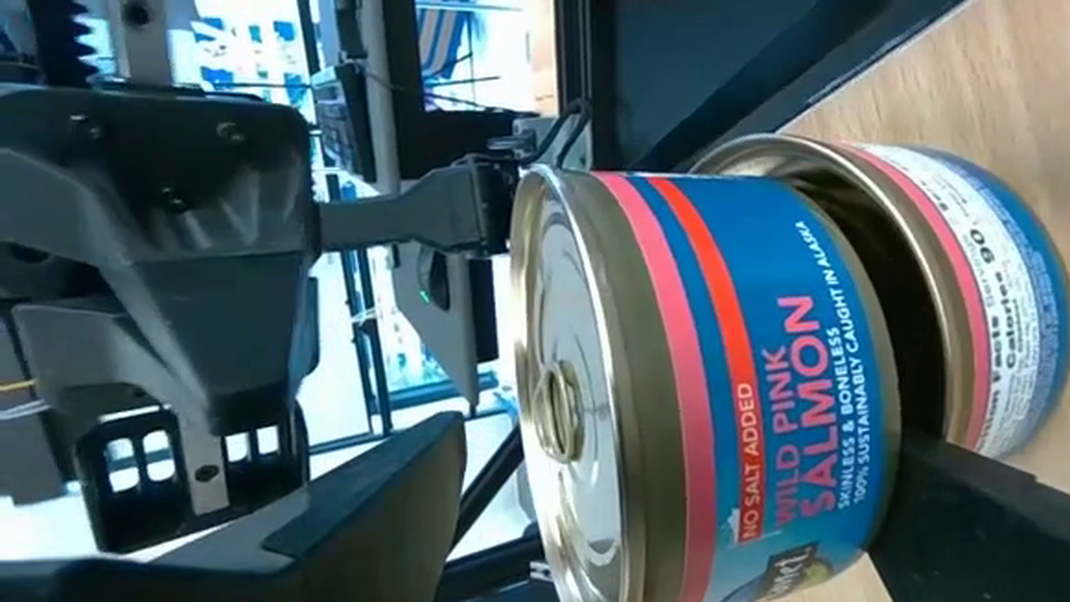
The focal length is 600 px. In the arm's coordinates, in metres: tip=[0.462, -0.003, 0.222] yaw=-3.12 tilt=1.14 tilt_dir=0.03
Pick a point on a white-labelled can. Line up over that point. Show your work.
White-labelled can: pixel (958, 302)
Where the gripper would land: (653, 434)
Error right in the image ≈ 0.026 m
Error up in the image ≈ 0.027 m
Image right, in the arm's axes = (cos(yaw), sin(yaw)) = (cos(-3.12), sin(-3.12)) = (-1.000, -0.022)
Image up, in the arm's axes = (-sin(yaw), cos(yaw)) = (0.022, -1.000)
Move = error right · image right + error up · image up = 0.026 · (-1.000, -0.022) + 0.027 · (0.022, -1.000) = (-0.025, -0.028) m
New position = tip + move = (0.462, -0.003) + (-0.025, -0.028) = (0.437, -0.031) m
Distance to move = √((-0.025)² + (-0.028)²) = 0.038 m
Lined up to begin with (within 0.02 m)? 0.038 ≥ 0.02, so no
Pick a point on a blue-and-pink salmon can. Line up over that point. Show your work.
Blue-and-pink salmon can: pixel (739, 405)
Where the gripper would land: (653, 434)
Error right in the image ≈ 0.027 m
Error up in the image ≈ 0.019 m
Image right, in the arm's axes = (cos(yaw), sin(yaw)) = (cos(-3.12), sin(-3.12)) = (-1.000, -0.022)
Image up, in the arm's axes = (-sin(yaw), cos(yaw)) = (0.022, -1.000)
Move = error right · image right + error up · image up = 0.027 · (-1.000, -0.022) + 0.019 · (0.022, -1.000) = (-0.027, -0.020) m
New position = tip + move = (0.462, -0.003) + (-0.027, -0.020) = (0.435, -0.023) m
Distance to move = √((-0.027)² + (-0.020)²) = 0.034 m
Lined up to begin with (within 0.02 m)? 0.034 ≥ 0.02, so no
